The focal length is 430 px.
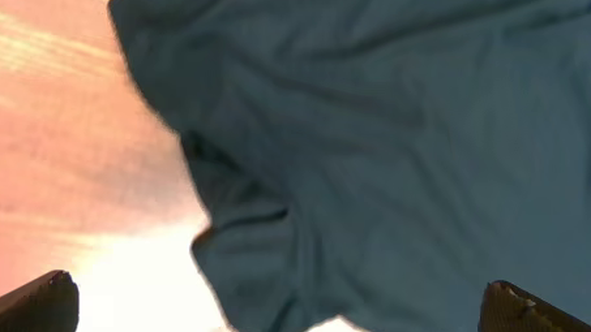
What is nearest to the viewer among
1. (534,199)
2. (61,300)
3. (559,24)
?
(61,300)

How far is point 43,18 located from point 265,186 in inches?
9.54

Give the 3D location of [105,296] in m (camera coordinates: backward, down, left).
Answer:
(-0.400, 0.123, 0.181)

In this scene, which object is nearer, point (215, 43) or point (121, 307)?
point (215, 43)

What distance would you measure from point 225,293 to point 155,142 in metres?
0.160

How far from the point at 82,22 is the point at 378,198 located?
12.28 inches

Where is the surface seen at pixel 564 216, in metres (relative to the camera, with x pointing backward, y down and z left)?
(-0.442, 0.051, -0.274)

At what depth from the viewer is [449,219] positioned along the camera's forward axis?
42.7 cm

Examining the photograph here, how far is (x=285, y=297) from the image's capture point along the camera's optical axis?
0.423 m

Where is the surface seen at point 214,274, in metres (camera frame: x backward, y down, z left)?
(-0.410, 0.103, 0.078)

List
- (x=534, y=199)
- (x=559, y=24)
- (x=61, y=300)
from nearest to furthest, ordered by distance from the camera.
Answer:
(x=61, y=300), (x=559, y=24), (x=534, y=199)

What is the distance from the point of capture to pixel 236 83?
0.378 metres

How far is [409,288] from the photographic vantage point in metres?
0.436

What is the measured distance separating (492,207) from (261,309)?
250 mm

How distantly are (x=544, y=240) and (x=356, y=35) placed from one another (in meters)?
0.286

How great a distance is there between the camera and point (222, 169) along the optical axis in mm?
391

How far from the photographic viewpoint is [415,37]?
15.32 inches

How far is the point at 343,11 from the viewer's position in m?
0.377

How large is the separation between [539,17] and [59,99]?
0.448 m

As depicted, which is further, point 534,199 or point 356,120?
point 534,199

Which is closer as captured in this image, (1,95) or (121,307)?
(1,95)

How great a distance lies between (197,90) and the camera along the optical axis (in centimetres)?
37.5

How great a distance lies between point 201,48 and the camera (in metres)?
0.368
